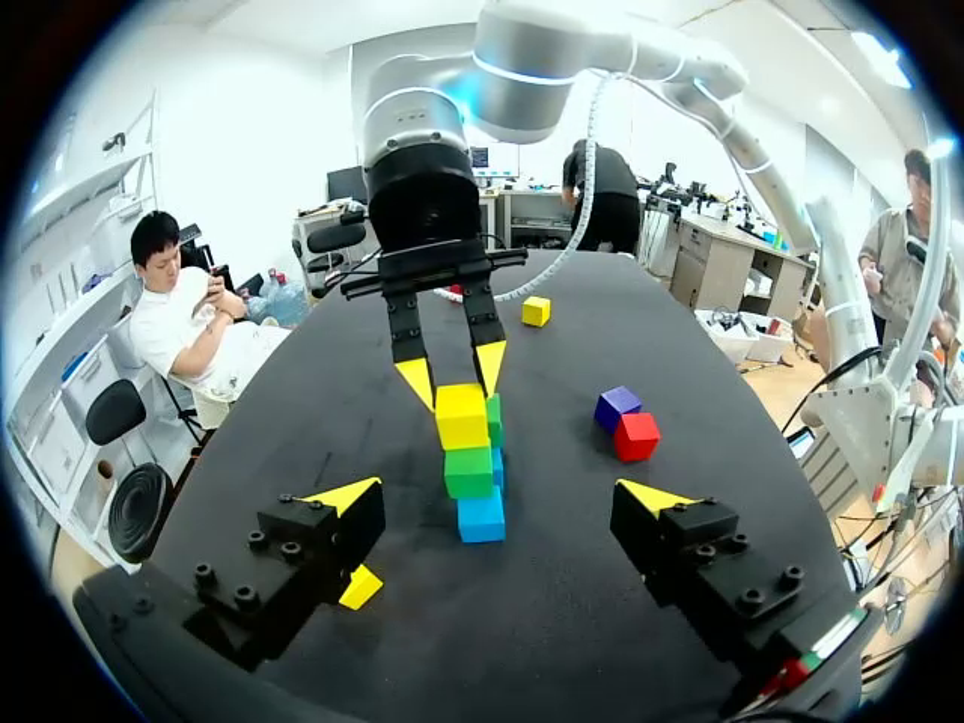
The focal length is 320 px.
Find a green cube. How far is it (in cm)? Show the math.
Location: (470, 478)
Endpoints: (444, 476), (494, 471)
Size in the image = √((494 - 444)² + (476 - 471)²) = 50 px
Physical size ≈ 3.1 cm
Depth = focal length × physical size / size in the image = 320 × 3.1 / 50 = 19.8 cm
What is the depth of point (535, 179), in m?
2.489
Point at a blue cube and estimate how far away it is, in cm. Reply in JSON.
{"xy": [479, 512], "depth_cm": 19.3}
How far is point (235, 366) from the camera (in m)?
0.821
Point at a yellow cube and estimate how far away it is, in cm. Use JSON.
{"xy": [460, 417], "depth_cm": 18.6}
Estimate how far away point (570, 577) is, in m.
0.179
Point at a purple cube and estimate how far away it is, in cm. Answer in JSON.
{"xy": [618, 402], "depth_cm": 27.4}
